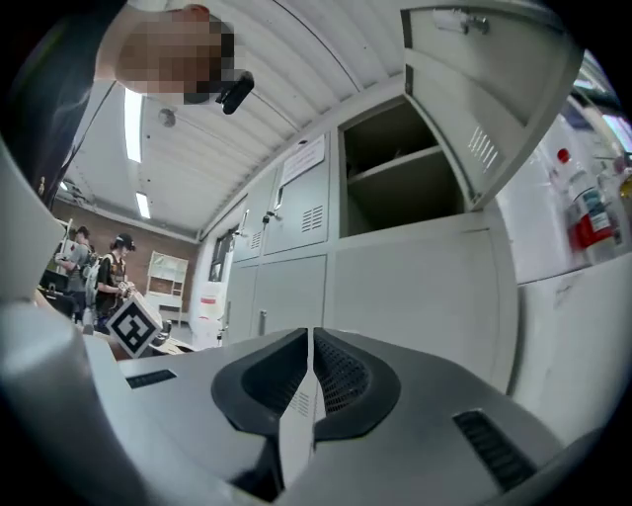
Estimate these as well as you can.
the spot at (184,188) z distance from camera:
209 cm
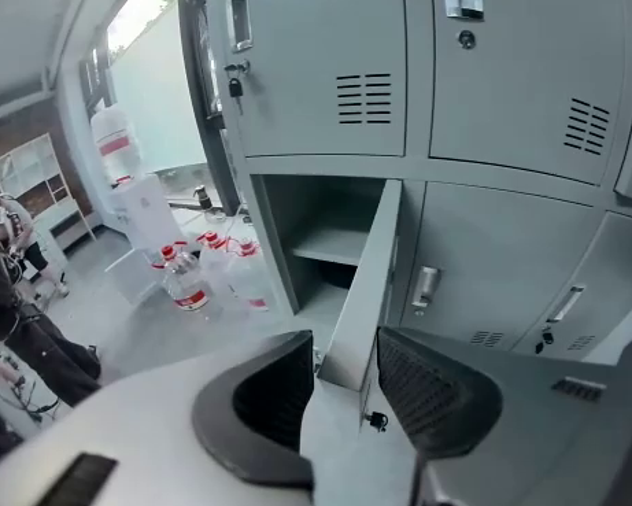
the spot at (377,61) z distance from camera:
17 cm
